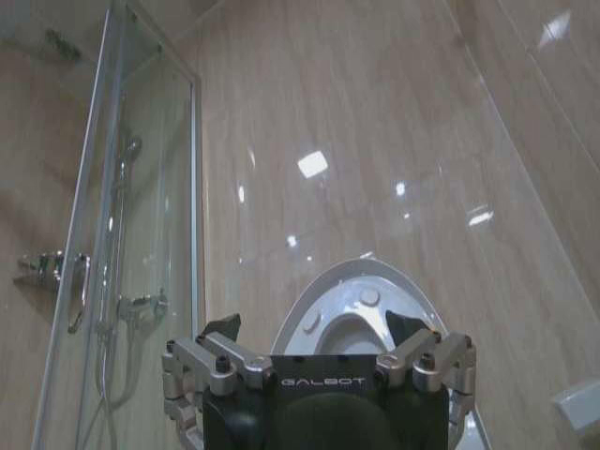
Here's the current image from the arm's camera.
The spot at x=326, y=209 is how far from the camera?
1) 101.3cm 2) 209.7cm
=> 1
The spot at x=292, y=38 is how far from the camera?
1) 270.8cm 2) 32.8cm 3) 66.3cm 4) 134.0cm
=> 4
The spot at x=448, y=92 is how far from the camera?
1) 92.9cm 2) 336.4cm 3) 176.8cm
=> 1
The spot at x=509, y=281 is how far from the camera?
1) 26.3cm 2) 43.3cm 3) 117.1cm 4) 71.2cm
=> 4
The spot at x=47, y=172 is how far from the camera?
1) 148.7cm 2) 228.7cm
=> 1
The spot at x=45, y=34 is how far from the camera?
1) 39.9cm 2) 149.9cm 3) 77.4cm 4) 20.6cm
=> 2
